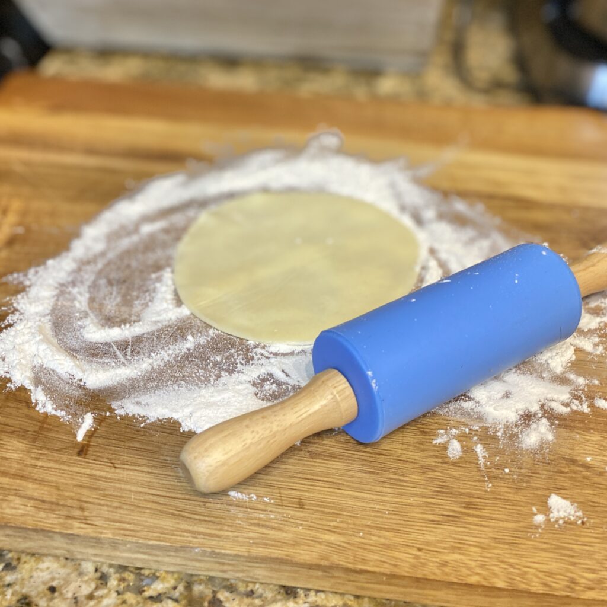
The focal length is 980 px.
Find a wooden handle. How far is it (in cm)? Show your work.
Pixel: (267, 433)
Edge pixels: (186, 475), (351, 388)
Size in the image = √((351 - 186)² + (475 - 388)²) = 187 px
Physical size ≈ 6.4 cm
Depth = focal length · physical size / size in the image = 980 · 6.4 / 187 = 33.5 cm
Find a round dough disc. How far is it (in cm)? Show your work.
Pixel: (291, 264)
Edge pixels: (175, 274), (417, 254)
Size in the image = √((417 - 175)² + (274 - 254)²) = 243 px
Physical size ≈ 11.1 cm
Depth = focal length · physical size / size in the image = 980 · 11.1 / 243 = 44.8 cm
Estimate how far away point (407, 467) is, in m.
0.357
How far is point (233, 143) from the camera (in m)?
0.540
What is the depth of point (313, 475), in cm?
35.3
